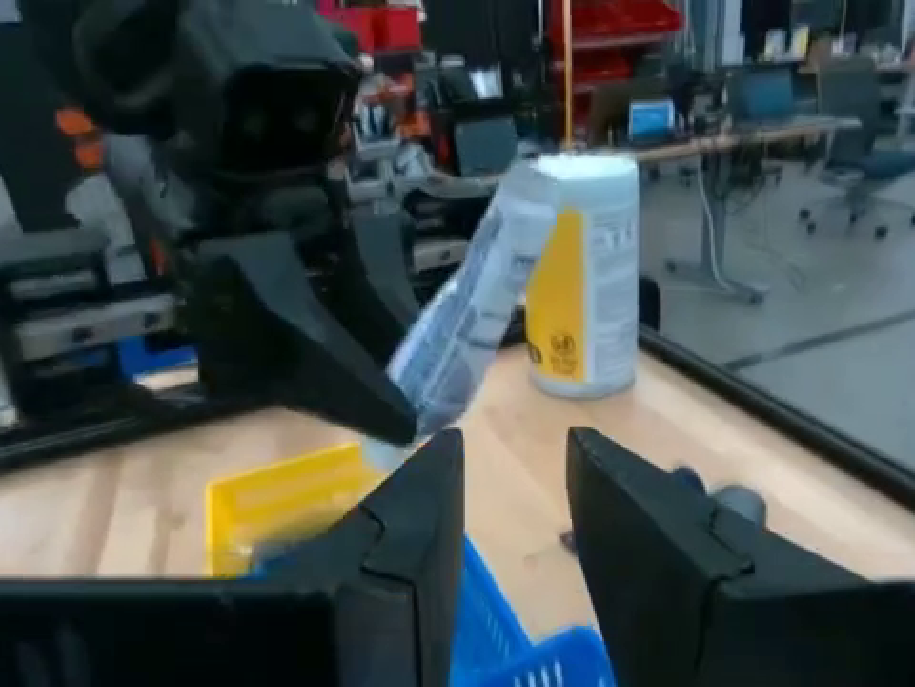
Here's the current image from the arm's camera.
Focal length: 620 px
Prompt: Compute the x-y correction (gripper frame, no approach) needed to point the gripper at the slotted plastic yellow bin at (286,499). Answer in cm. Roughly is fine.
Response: left: 13 cm and down: 20 cm

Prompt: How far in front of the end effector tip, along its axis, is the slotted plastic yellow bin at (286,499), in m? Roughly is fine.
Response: 0.28 m

